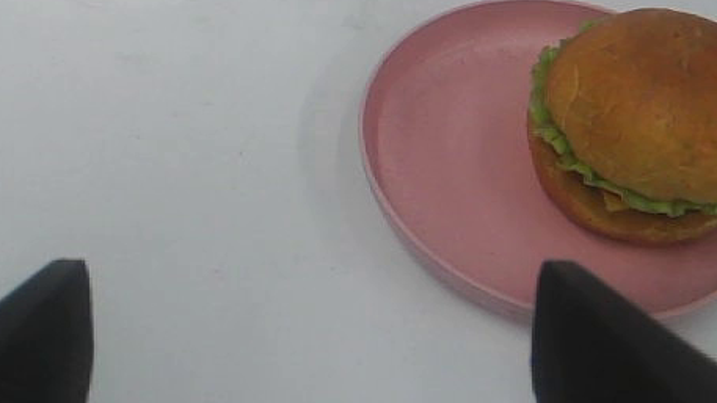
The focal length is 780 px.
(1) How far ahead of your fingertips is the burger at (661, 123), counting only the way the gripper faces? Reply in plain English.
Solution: Looking down the gripper's axis, the fingertips are behind the burger at (661, 123) by 8.1 in.
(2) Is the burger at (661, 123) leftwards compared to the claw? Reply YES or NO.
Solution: NO
